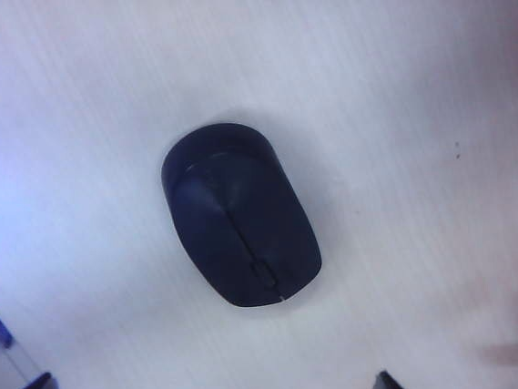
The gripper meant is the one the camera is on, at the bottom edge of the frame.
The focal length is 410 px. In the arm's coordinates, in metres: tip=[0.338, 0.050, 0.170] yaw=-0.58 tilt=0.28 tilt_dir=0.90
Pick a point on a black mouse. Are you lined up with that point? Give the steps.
Black mouse: pixel (244, 230)
Going straight down, the gripper lands at: (233, 236)
Offset right in the image ≈ 0.005 m
Offset up in the image ≈ 0.003 m
Image right, in the arm's axes = (cos(yaw), sin(yaw)) = (cos(-0.58), sin(-0.58)) = (0.836, -0.548)
Image up, in the arm's axes = (-sin(yaw), cos(yaw)) = (0.548, 0.836)
Move = offset right × image right + offset up × image up = 0.005 × (0.836, -0.548) + 0.003 × (0.548, 0.836) = (0.006, 0.000) m
Target = tip + move = (0.338, 0.050) + (0.006, 0.000) = (0.344, 0.050) m
Distance to move = √(0.006² + 0.000²) = 0.006 m
Lined up (within 0.02 m)? 0.006 < 0.02, so yes
